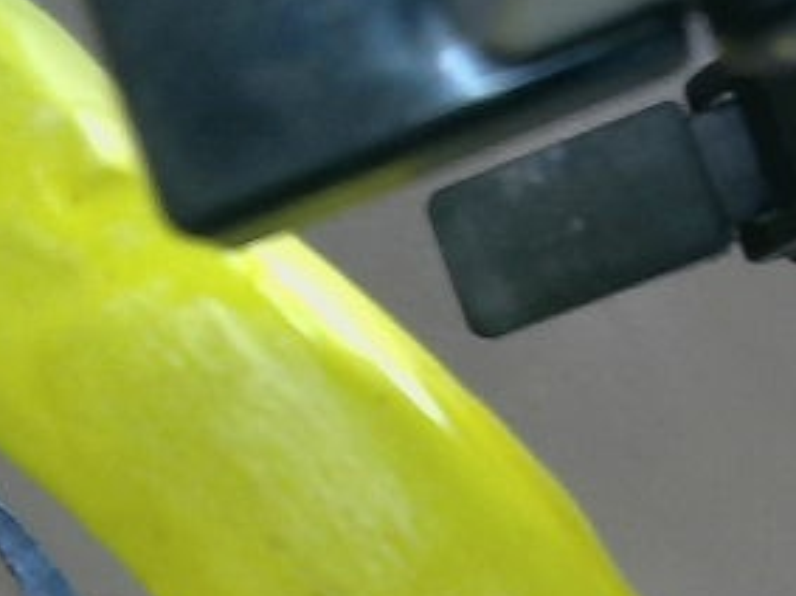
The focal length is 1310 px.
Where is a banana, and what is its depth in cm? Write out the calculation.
Pixel: (358, 560)
Edge pixels: (150, 589), (433, 357)
Span in the image = sqrt((433 - 150)^2 + (589 - 357)^2) = 366 px
Physical span ≈ 3.6 cm
Distance from the camera = focal length * physical span / span in the image = 1310 * 3.6 / 366 = 12.9 cm
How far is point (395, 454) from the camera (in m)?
0.127
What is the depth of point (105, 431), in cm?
12.8
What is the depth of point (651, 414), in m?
0.396
